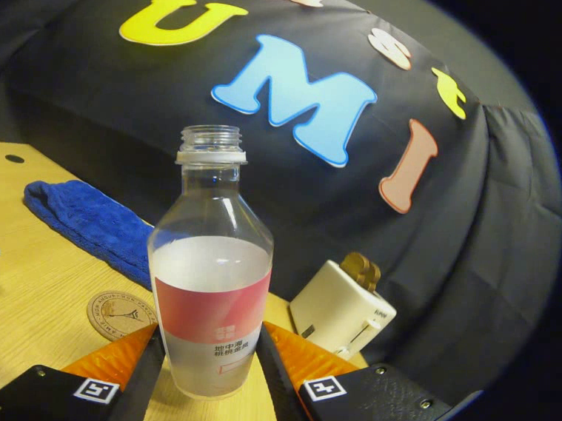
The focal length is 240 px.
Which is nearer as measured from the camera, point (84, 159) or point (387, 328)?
point (84, 159)

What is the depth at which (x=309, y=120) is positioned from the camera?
1.757 ft

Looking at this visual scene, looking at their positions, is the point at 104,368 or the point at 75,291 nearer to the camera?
the point at 104,368

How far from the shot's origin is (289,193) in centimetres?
54.6

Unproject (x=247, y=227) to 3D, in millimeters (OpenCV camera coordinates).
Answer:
(-13, 8, 97)

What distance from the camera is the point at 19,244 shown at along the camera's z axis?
0.15 metres

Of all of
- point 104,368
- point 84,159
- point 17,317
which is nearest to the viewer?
point 104,368

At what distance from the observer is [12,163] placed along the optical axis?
0.940 feet

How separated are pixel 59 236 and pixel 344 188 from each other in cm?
58.5

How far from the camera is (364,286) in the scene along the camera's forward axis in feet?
1.31

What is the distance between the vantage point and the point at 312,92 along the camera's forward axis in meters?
0.53

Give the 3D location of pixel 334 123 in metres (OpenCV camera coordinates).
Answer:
(0.145, -0.239, 0.548)

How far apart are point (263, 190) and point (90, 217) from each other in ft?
1.19

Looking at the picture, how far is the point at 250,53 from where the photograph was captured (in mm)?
495

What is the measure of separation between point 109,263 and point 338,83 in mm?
683

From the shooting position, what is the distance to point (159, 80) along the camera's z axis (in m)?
0.46

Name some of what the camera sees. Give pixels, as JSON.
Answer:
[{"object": "lifted water bottle", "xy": [211, 278]}]

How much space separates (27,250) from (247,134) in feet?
1.61
